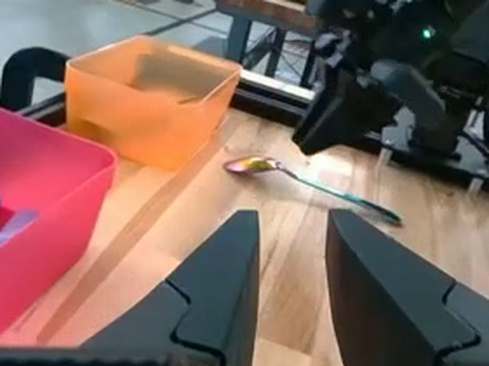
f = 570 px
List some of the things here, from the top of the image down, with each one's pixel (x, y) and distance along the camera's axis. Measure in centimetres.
orange plastic bin: [155, 103]; 47.5 cm
shiny metal spoon: [246, 164]; 53.9 cm

